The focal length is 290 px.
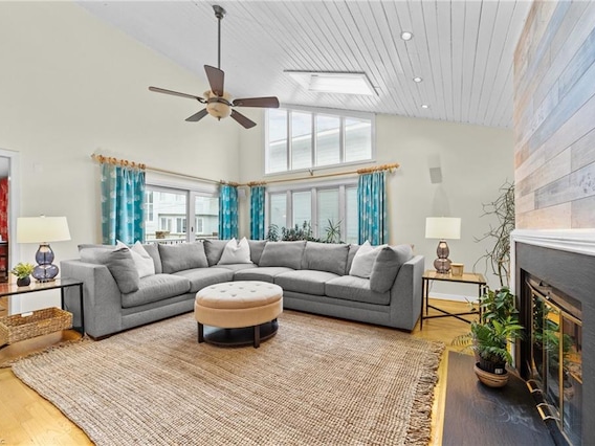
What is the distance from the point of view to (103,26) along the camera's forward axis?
4097 mm

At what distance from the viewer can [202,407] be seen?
5.74 ft

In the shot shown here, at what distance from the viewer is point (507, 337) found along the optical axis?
62.7 inches

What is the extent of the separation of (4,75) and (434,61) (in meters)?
4.47

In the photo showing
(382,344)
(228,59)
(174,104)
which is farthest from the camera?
(174,104)

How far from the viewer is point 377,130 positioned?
4.79m

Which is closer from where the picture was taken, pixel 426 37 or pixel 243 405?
pixel 243 405

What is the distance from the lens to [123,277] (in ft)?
9.45

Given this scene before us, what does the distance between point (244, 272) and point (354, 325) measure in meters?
1.67

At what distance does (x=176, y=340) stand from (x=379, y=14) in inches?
125

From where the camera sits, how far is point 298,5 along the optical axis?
7.86 feet

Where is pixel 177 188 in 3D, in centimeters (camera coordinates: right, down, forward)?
(-217, -62, 528)

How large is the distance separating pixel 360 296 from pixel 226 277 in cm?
188

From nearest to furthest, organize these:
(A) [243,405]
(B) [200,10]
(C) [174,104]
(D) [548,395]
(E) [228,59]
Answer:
(D) [548,395] → (A) [243,405] → (B) [200,10] → (E) [228,59] → (C) [174,104]

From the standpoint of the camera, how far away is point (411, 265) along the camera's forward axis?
9.52 ft

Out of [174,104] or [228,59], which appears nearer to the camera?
[228,59]

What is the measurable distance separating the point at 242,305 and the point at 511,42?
2.84m

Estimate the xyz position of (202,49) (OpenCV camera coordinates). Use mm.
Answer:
(-1365, -2503, 4195)

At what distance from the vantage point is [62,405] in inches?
70.3

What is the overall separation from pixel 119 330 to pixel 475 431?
302 cm

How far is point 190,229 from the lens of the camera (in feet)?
18.5

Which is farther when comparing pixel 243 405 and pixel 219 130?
pixel 219 130

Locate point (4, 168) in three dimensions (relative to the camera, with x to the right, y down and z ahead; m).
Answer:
(-4.64, -0.87, 4.69)
